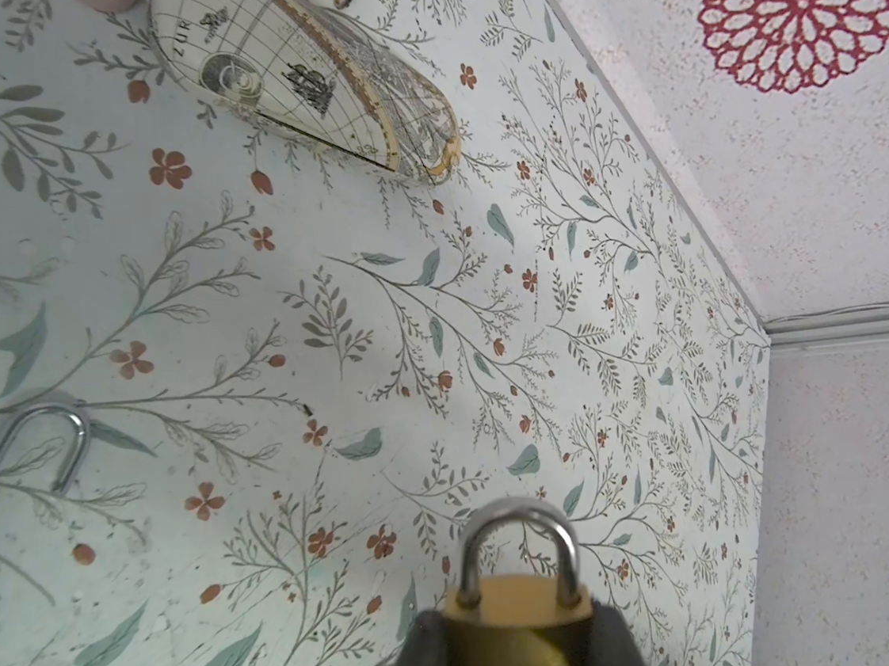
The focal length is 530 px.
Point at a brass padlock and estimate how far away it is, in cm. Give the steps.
Pixel: (516, 620)
Endpoints: (443, 615), (589, 625)
Span in the image = sqrt((589 - 443)**2 + (625 - 615)**2) = 146 px
Physical span ~ 2.3 cm
Distance from the camera = focal length * physical span / span in the image = 530 * 2.3 / 146 = 8.3 cm
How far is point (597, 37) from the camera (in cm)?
53.1
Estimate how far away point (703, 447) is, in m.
0.590
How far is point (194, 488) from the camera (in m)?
0.227
